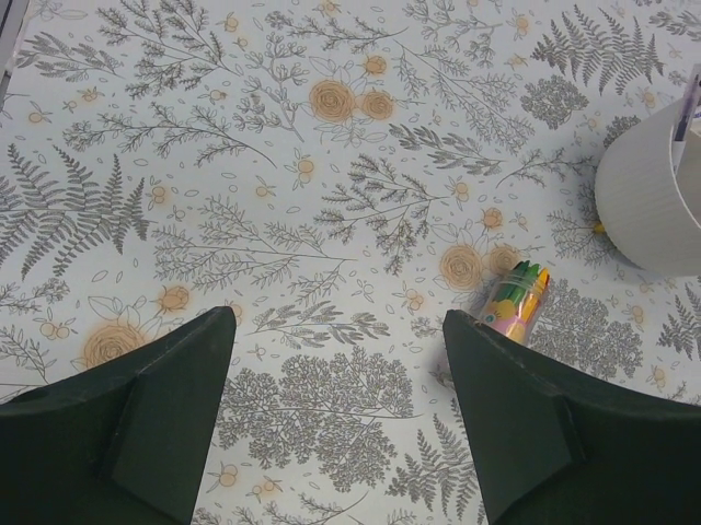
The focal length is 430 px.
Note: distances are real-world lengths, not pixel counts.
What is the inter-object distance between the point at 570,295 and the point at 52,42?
0.48m

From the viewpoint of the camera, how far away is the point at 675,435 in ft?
0.15

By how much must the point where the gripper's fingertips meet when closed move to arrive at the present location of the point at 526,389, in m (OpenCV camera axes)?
(0.038, 0.007, -0.064)

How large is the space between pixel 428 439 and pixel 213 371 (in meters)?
0.26

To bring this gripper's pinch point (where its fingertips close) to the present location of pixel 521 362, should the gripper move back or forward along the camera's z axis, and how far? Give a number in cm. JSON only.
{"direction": "back", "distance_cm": 5.4}

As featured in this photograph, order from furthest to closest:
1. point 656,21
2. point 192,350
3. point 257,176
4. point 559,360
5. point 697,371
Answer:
point 656,21
point 697,371
point 559,360
point 257,176
point 192,350

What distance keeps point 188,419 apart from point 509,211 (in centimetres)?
34.8

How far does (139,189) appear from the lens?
0.33 metres

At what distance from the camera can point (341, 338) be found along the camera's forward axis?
0.34 meters

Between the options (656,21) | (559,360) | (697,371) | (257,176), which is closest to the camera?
(257,176)

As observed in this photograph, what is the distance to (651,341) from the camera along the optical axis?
39.4 cm

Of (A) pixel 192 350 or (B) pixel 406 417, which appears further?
(B) pixel 406 417

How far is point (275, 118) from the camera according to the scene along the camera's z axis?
35.8 cm

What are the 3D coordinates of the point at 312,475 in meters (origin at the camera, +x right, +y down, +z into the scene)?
(-0.022, 0.156, 0.318)

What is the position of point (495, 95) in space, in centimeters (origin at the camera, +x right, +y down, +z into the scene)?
(14.6, -16.2, 40.4)

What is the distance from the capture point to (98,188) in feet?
1.06

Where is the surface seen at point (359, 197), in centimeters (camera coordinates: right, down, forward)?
(1.5, -5.8, 36.1)

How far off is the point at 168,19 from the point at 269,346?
0.931 feet

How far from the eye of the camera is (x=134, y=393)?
8.1cm

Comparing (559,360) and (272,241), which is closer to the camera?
(272,241)

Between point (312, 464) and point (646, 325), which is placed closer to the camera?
point (312, 464)

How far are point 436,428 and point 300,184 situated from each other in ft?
0.74

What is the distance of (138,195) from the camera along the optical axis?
32.7 cm

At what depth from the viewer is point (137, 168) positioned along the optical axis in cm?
33.0

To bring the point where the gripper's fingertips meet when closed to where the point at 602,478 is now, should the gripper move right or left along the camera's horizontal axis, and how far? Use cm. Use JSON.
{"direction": "right", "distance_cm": 3.9}

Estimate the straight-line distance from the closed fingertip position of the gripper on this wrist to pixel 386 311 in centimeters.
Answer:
20.4

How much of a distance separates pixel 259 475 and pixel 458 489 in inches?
6.17
